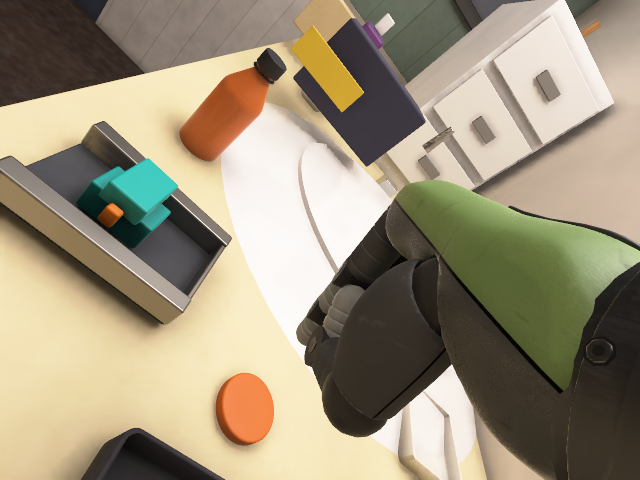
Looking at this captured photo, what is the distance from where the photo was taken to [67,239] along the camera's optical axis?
0.715 feet

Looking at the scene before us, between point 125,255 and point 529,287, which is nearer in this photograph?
point 529,287

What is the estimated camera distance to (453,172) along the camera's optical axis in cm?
108.1

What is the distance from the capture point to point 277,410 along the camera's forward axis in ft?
0.990

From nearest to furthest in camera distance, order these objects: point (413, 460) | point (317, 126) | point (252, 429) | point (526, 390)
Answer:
1. point (526, 390)
2. point (252, 429)
3. point (413, 460)
4. point (317, 126)

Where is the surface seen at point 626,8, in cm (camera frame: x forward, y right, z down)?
(131.9, 116.8, -88.2)

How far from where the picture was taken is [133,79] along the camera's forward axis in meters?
0.391

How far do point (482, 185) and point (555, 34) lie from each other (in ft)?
1.430

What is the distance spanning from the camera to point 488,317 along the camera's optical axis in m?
0.063

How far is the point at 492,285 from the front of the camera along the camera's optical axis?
6.6 cm

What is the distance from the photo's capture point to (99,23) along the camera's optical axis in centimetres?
188.1

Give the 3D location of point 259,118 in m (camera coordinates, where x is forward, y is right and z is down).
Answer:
(0.583, -0.102, -0.205)

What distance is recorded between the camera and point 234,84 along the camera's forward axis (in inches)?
14.05

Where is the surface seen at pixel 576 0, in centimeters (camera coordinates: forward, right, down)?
(156.1, 115.7, -108.0)

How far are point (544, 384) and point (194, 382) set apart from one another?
10.05 inches

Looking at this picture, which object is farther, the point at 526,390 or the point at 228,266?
the point at 228,266

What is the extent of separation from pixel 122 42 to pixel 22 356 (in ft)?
7.474

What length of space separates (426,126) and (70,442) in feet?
3.428

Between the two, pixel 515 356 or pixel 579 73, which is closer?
pixel 515 356

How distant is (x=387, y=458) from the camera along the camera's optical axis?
0.382m

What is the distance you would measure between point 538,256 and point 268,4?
2062mm

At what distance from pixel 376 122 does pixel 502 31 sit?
0.651 meters

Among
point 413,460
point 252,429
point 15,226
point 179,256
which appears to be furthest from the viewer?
point 413,460
